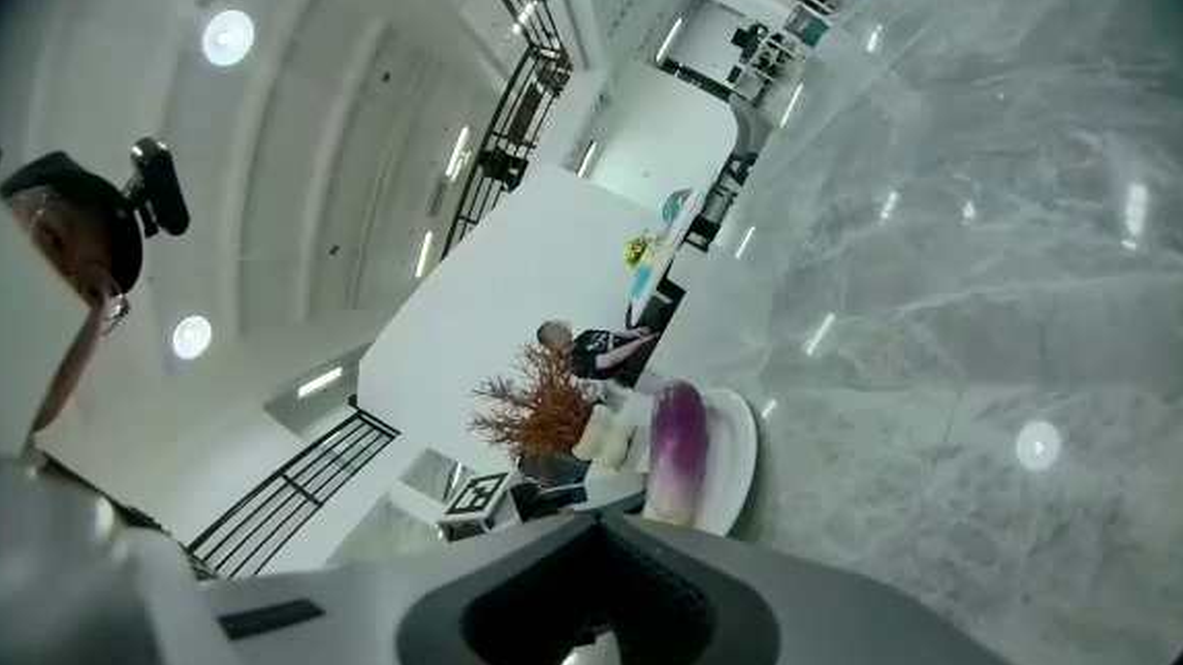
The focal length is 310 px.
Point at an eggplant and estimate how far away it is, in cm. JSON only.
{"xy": [678, 432], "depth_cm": 26.5}
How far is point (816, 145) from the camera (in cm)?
30.3
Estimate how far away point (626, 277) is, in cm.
319.9
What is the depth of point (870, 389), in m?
0.142
